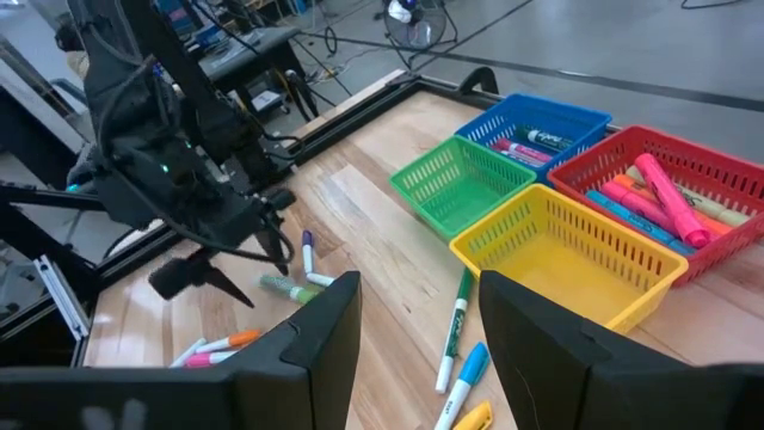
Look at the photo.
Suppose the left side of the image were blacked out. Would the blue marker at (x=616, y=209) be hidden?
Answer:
No.
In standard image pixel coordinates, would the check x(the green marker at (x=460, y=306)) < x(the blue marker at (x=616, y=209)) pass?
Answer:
Yes.
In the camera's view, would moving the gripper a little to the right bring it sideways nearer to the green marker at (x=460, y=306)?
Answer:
Yes.
